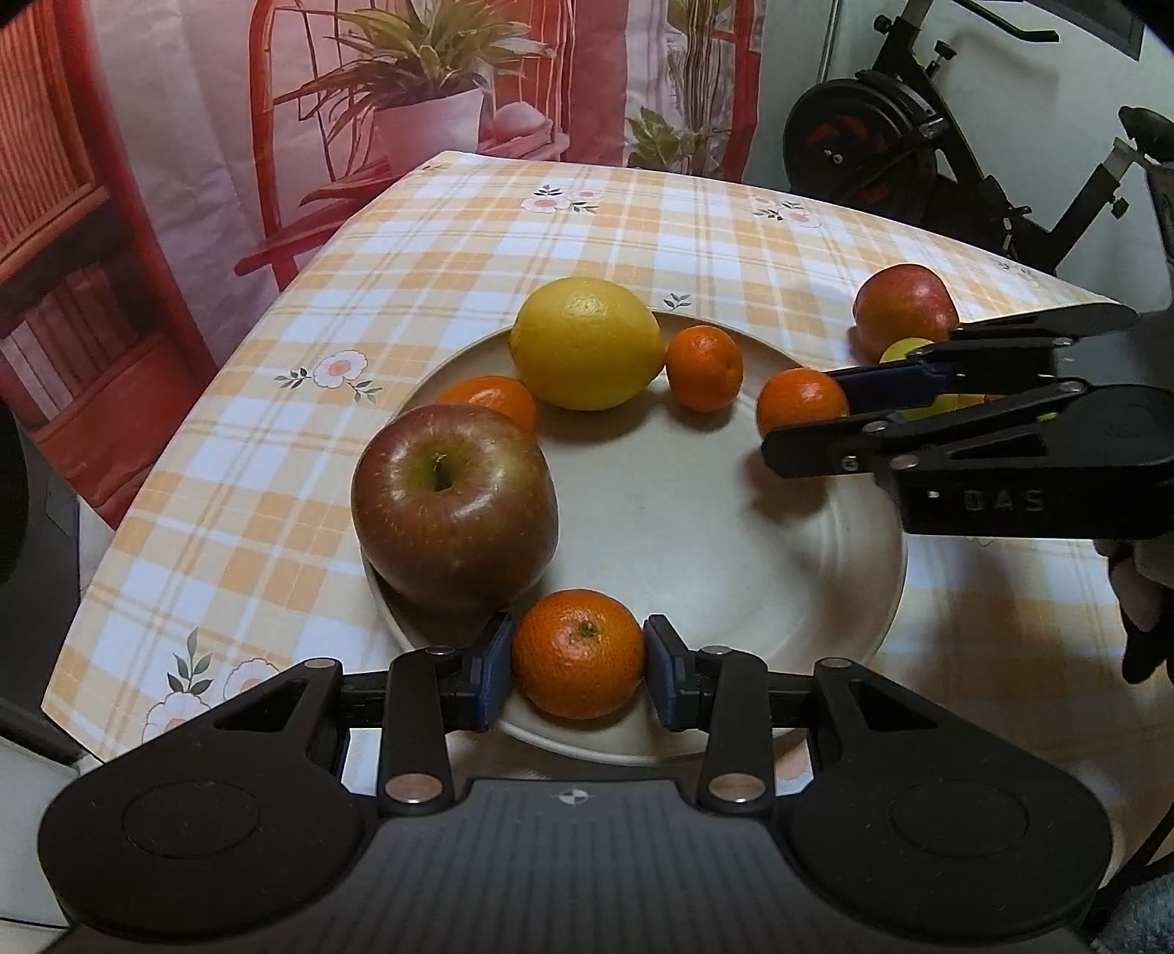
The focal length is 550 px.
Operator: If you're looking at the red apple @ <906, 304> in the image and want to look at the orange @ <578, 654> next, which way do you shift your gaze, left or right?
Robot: Left.
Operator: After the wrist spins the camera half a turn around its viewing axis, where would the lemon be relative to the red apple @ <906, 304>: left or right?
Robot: Right.
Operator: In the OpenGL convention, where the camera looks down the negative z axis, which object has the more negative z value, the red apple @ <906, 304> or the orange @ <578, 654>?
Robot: The red apple.
